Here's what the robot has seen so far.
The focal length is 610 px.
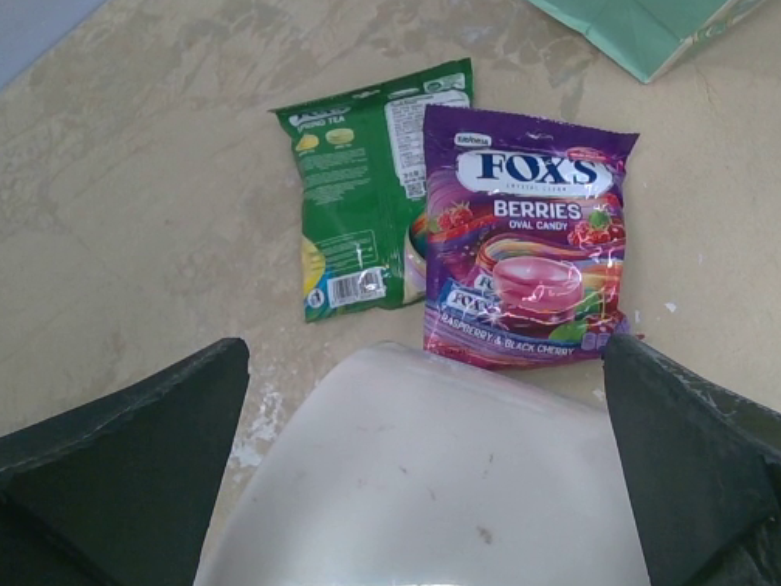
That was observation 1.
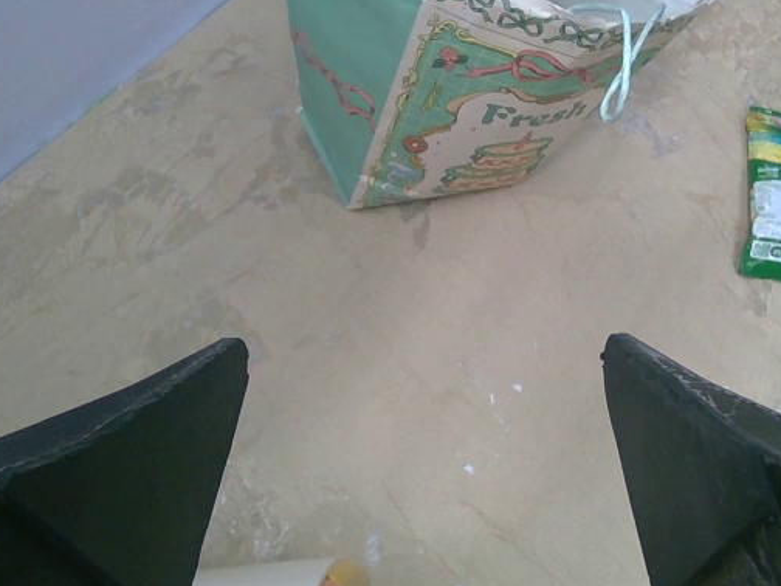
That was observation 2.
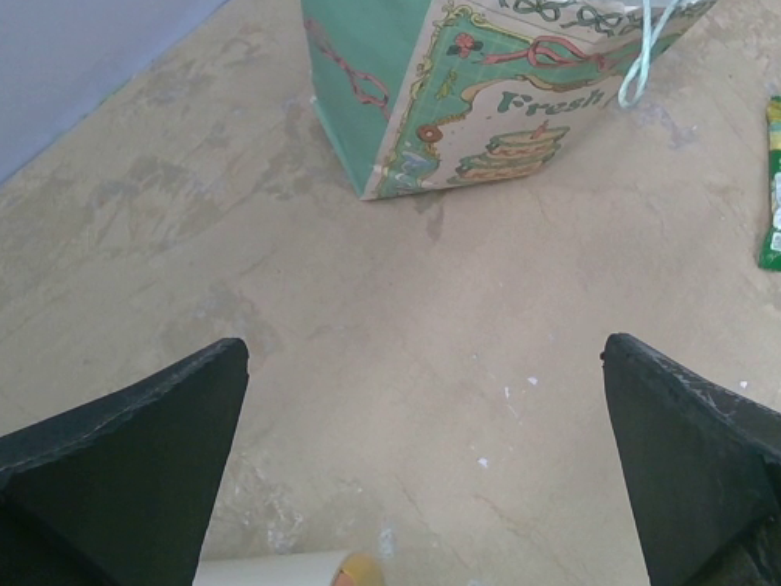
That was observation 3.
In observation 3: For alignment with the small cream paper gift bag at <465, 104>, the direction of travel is right.
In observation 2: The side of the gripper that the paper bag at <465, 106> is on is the right.
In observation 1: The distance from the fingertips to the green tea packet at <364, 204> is 0.249 m.
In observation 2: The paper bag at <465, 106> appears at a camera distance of 0.397 m.
